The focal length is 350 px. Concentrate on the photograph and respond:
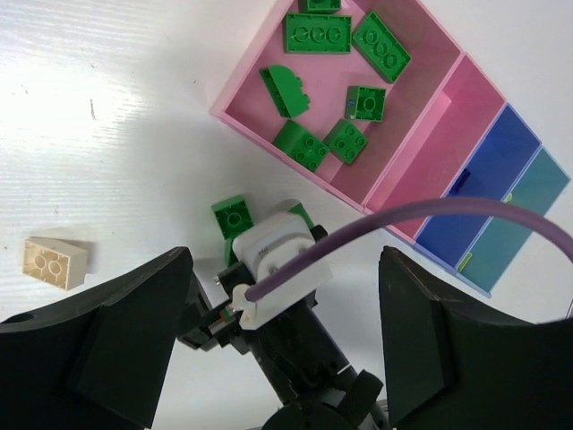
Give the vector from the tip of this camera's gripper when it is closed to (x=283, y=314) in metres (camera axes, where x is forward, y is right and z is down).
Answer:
(0.101, 0.004, 0.052)

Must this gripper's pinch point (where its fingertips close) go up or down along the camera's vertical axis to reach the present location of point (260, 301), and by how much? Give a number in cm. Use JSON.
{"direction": "down", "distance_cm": 2.7}

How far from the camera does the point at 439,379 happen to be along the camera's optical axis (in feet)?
0.253

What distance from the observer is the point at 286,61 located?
32.6 cm

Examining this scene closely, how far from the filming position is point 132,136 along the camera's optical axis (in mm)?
304

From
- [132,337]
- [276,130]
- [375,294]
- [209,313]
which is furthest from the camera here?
[375,294]

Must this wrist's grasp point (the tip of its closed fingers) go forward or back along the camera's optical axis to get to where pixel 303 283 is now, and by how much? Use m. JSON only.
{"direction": "forward", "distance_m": 0.043}

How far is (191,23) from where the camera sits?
293 millimetres

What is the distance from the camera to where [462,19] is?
1.231ft

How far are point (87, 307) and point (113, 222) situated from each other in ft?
0.853

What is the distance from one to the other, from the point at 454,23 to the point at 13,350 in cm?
45.1

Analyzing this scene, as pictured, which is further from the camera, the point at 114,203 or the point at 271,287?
the point at 114,203

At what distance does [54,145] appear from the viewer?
0.287 metres

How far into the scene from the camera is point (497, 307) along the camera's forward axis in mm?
542

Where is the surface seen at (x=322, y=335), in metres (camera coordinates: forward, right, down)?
(0.253, 0.026, 0.084)

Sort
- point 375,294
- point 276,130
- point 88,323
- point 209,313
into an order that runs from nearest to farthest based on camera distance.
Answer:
1. point 88,323
2. point 209,313
3. point 276,130
4. point 375,294

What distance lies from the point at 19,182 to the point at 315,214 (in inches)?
10.74

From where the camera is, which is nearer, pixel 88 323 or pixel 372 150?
pixel 88 323

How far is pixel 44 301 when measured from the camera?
1.049 ft

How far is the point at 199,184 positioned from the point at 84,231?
0.110 m

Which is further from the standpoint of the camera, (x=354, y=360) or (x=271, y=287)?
(x=354, y=360)

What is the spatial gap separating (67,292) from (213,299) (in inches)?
5.41

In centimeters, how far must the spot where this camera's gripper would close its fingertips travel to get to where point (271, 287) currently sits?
2.8

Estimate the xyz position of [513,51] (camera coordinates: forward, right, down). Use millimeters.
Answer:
(410, 267, -196)

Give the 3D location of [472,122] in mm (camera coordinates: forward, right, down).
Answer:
(362, 193, -99)

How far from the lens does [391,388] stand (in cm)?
12.1

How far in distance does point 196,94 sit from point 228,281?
0.194 m
